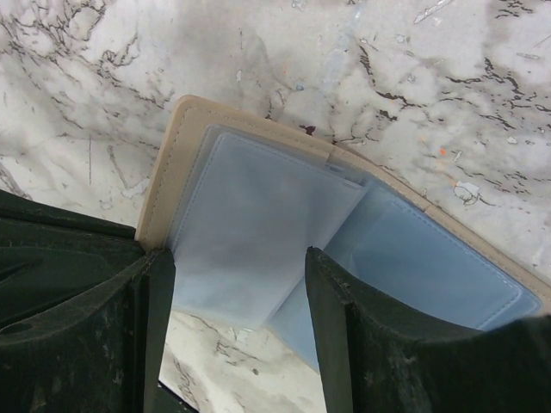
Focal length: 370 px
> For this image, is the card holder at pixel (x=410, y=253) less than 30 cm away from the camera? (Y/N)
Y.
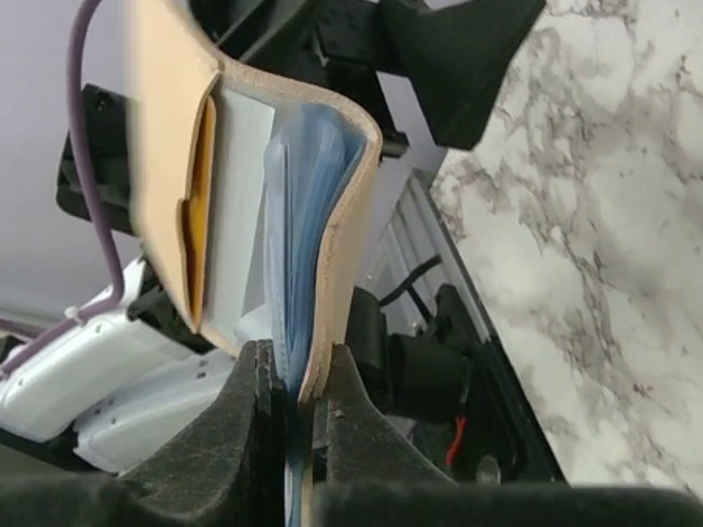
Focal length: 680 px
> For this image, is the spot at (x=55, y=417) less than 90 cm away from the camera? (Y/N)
Y.
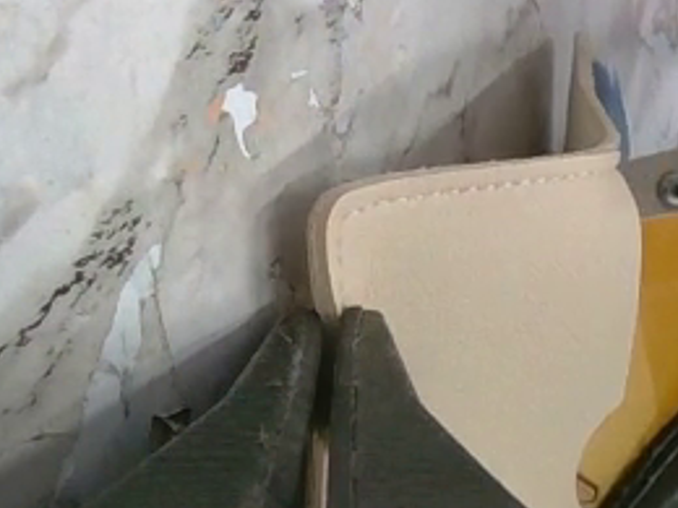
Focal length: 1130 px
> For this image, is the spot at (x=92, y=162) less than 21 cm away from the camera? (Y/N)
Y.
